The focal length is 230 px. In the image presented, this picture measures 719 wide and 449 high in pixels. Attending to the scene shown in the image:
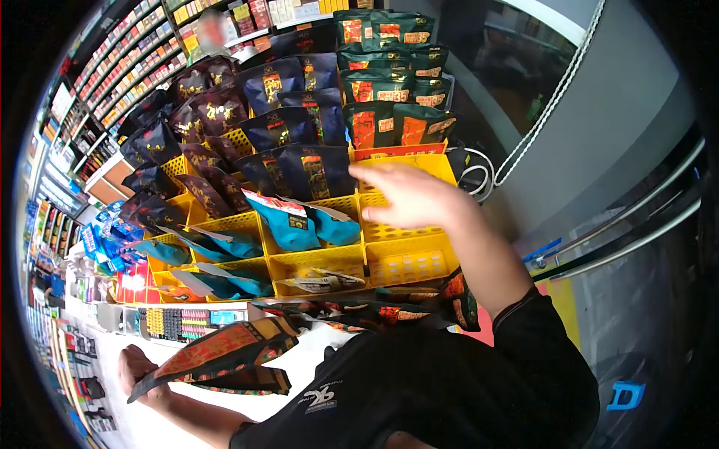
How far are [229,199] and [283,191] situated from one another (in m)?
0.164

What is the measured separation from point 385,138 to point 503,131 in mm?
435

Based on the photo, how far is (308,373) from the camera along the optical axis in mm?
476

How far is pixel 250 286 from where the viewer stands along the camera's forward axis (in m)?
0.501

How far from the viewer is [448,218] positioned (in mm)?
255

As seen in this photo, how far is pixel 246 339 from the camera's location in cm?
20.5

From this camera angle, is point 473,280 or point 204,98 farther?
point 204,98

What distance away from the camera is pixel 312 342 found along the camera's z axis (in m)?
0.585

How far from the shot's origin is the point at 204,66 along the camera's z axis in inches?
14.60

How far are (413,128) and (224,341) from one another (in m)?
0.518

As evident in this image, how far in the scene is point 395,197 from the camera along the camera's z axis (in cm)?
27.8

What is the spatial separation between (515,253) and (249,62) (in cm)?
65.7

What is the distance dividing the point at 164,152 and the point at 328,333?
2.542 ft

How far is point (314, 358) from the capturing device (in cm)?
53.5

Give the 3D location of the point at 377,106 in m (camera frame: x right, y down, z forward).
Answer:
(0.019, -0.258, 0.412)

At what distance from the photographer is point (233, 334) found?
0.204m

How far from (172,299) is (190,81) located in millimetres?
768

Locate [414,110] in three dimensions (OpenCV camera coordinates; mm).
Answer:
(95, -254, 413)

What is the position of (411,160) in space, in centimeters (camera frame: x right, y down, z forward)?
(11.3, -19.2, 56.5)
